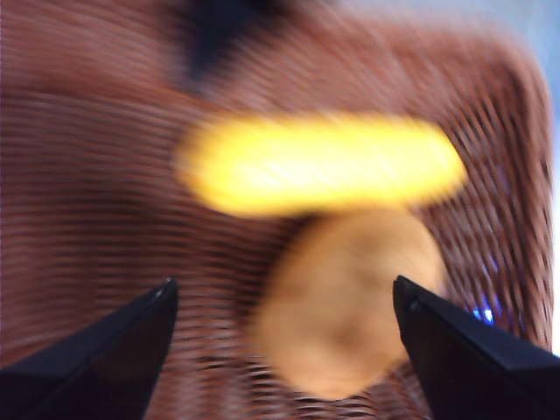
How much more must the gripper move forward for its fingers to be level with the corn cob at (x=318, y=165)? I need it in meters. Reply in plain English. Along the gripper's pointing direction, the corn cob at (x=318, y=165) lies ahead of the fingertips by 0.050 m.
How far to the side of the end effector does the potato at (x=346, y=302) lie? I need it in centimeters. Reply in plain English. The side-to-side move that centers the gripper on the potato at (x=346, y=302) is 2.5 cm to the right.
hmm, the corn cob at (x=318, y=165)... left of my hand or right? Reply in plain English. The corn cob at (x=318, y=165) lies to the gripper's right.
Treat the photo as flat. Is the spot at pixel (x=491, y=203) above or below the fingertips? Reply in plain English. The spot at pixel (x=491, y=203) appears above the fingertips in the photo.
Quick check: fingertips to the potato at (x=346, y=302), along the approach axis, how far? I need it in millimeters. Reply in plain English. Looking down the gripper's axis, the fingertips are behind the potato at (x=346, y=302) by 30 mm.
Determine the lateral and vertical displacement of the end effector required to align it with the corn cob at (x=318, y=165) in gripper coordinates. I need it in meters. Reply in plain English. To center the corn cob at (x=318, y=165) on the tool axis, the gripper moves 0.014 m to the right and 0.031 m up.
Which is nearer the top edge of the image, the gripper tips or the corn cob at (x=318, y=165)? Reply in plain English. The corn cob at (x=318, y=165) is nearer the top of the image than the gripper tips.
